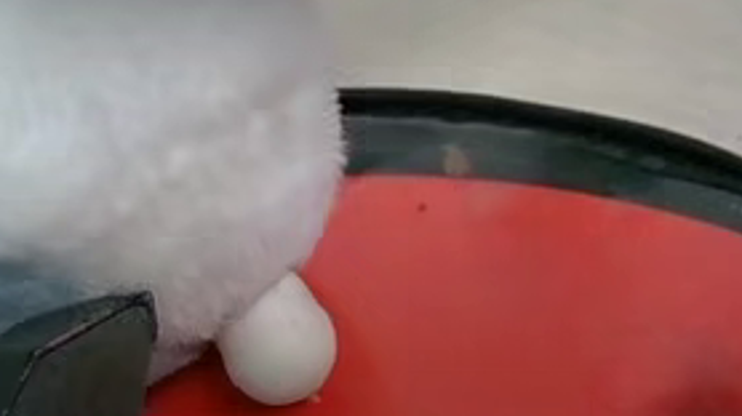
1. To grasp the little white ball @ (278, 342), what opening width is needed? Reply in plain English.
The estimated width of the little white ball @ (278, 342) is 1.4 cm.
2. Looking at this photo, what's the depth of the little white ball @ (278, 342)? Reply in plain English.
The camera sees the little white ball @ (278, 342) at a depth of 12.7 cm.
